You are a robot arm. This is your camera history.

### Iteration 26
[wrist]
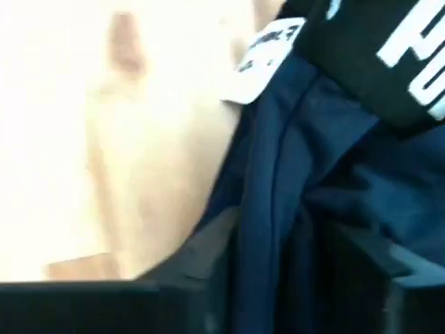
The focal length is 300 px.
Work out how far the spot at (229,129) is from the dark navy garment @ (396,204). 80 mm
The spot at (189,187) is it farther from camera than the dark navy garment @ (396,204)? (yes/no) yes
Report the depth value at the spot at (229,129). 146 mm
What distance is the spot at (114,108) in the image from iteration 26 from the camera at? 155 mm

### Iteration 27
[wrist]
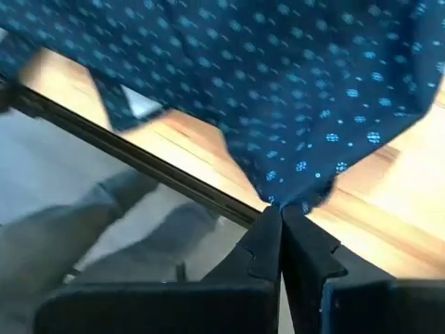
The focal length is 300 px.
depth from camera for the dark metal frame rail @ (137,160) 272 mm
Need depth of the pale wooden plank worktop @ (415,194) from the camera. 196 mm
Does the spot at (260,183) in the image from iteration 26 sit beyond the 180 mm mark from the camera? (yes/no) no
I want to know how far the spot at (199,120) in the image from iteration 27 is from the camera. 236 mm
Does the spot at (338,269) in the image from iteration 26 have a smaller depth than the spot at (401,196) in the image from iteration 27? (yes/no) yes
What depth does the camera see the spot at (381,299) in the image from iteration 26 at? 59 mm
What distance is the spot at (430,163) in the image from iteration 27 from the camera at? 186 mm
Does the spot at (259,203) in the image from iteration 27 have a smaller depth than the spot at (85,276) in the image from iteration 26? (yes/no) no
